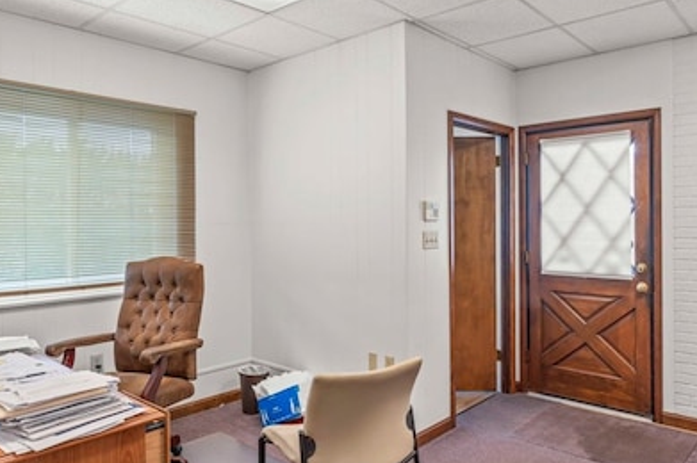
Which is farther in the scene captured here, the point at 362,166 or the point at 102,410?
the point at 362,166

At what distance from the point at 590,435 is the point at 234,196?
3.17 metres

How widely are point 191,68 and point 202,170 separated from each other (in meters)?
0.76

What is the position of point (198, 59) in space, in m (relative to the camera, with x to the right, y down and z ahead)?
(-1.11, -1.30, 4.18)

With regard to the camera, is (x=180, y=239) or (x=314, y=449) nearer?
(x=314, y=449)

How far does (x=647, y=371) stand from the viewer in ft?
11.4

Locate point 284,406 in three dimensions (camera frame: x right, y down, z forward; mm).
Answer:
(-396, 1134, 3495)

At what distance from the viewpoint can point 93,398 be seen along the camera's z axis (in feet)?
5.68

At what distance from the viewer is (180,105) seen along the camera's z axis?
410 centimetres

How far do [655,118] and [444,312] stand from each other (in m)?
1.97

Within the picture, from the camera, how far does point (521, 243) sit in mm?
4153

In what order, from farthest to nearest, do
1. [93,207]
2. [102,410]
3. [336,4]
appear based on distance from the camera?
[93,207] → [336,4] → [102,410]

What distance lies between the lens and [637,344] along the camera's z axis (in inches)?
139

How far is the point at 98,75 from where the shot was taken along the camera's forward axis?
371 cm

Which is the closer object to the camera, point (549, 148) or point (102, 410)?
point (102, 410)

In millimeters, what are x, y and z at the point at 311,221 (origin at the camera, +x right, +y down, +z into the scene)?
(-253, -70, 3914)

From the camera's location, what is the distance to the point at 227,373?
4284 mm

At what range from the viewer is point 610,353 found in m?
3.69

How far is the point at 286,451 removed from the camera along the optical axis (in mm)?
2134

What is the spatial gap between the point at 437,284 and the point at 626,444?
1551 millimetres

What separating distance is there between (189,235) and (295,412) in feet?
5.11

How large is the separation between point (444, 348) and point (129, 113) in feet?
8.91

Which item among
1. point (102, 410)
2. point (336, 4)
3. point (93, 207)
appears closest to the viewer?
point (102, 410)
